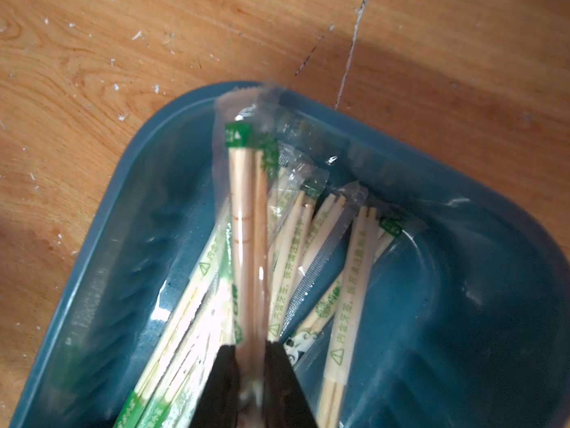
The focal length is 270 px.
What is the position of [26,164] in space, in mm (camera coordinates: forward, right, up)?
(165, -177, 32)

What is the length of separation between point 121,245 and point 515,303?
155 mm

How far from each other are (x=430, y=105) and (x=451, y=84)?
0.044 ft

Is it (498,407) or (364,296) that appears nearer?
(498,407)

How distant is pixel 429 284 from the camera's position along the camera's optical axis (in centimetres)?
15.4

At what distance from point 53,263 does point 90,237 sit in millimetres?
114

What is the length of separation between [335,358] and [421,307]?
0.05 m

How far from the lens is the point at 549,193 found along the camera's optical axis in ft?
0.51

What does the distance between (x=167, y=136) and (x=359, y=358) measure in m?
0.15

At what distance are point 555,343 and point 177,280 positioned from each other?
0.16 metres

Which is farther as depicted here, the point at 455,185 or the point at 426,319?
the point at 426,319

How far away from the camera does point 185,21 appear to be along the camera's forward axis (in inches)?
6.12

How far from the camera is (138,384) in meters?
0.16

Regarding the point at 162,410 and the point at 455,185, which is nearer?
the point at 455,185

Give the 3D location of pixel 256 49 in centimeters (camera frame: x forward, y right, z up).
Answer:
(15.5, -1.7, 8.9)

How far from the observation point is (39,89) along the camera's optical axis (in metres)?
0.16

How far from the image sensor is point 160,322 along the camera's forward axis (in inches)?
6.44

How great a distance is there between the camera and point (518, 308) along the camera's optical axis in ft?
0.36

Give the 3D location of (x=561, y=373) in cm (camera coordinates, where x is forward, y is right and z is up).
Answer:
(9.7, 8.3, -4.5)

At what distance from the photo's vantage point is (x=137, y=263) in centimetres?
13.5

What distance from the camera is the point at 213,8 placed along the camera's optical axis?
0.15 meters
